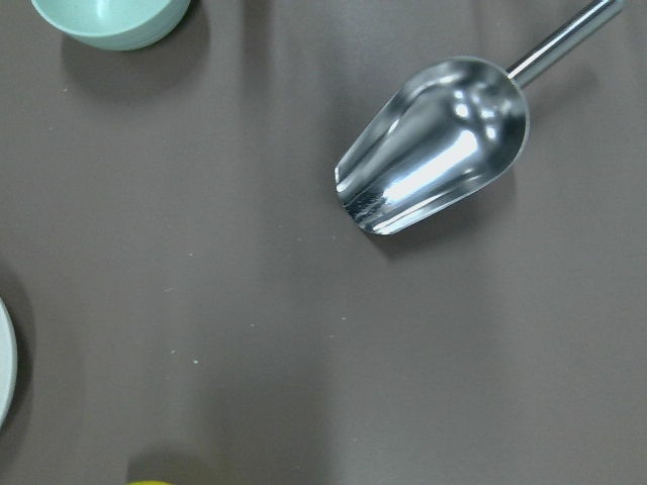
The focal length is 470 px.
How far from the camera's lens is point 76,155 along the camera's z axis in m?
0.395

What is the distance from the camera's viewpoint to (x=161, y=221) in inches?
14.89

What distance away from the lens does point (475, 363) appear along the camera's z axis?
34.0cm

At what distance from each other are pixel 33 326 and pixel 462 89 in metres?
0.380

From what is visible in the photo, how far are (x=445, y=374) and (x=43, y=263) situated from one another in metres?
0.329

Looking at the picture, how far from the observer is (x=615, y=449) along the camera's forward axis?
1.057ft

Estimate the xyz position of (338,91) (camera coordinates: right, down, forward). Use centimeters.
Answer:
(1.1, -12.3, 38.5)

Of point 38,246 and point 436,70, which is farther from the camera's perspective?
point 38,246

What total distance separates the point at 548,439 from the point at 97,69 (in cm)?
46.5

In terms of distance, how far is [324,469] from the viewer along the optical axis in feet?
1.102

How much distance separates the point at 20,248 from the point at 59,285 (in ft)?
0.158

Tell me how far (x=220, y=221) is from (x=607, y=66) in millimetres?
331

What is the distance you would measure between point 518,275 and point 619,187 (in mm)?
103

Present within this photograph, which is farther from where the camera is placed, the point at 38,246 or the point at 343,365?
the point at 38,246

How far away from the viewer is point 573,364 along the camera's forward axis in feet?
1.096

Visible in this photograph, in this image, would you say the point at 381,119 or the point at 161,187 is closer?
the point at 381,119

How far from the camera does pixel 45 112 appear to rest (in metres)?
0.404

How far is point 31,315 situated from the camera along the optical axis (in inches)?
14.73

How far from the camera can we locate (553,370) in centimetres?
33.4

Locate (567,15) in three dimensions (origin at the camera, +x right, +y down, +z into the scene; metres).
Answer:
(0.198, -0.184, 0.380)

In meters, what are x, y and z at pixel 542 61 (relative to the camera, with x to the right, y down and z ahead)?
(0.154, -0.127, 0.330)
